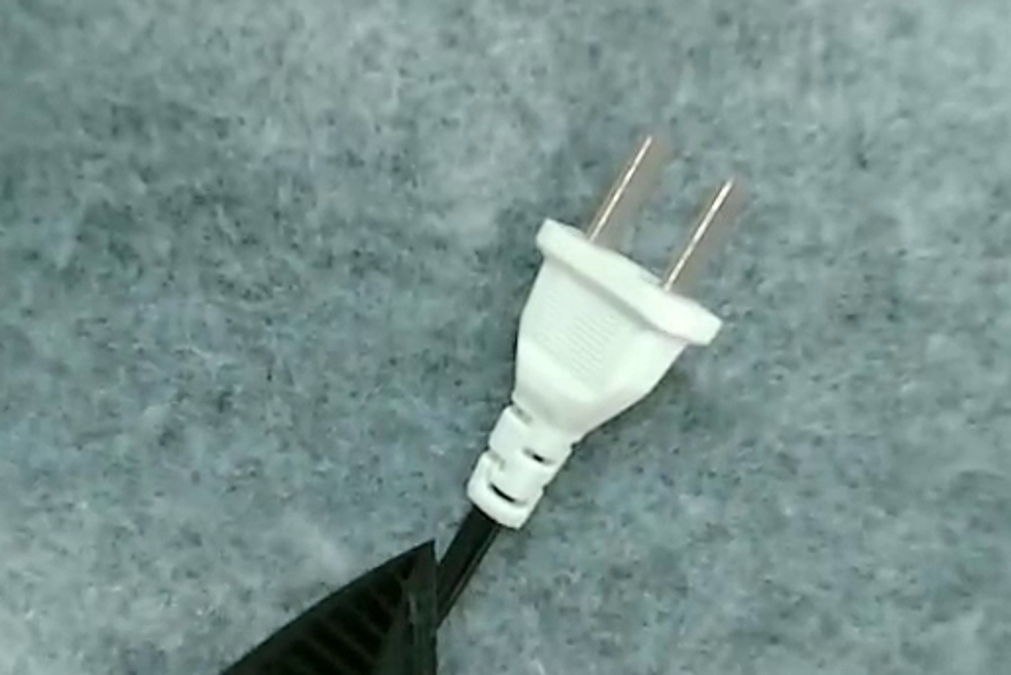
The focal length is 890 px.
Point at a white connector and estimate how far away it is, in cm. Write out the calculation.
Pixel: (606, 327)
Edge pixels: (537, 276), (648, 390)
Span in the image = sqrt((648 - 537)**2 + (390 - 276)**2) = 159 px
True span ~ 2.1 cm
Distance = focal length * true span / span in the image = 890 * 2.1 / 159 = 11.8 cm
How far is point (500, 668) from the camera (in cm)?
13.5
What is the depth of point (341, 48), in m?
0.12
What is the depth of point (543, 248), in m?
0.11
